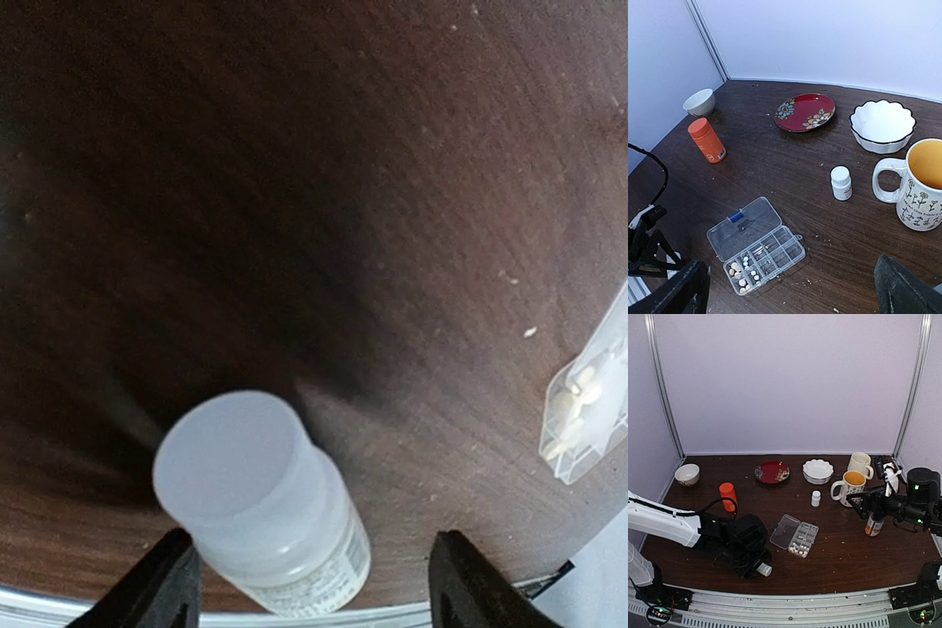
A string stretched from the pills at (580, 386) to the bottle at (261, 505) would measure 131 millimetres.
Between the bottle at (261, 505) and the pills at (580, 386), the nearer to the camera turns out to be the bottle.
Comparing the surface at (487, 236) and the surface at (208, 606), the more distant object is the surface at (208, 606).
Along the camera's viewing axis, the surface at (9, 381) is 66 millimetres out.
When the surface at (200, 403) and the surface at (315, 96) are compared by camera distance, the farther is the surface at (200, 403).
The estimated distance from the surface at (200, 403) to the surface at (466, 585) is 64 millimetres.
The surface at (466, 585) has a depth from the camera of 69 millimetres.
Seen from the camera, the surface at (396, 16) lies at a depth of 61 millimetres.
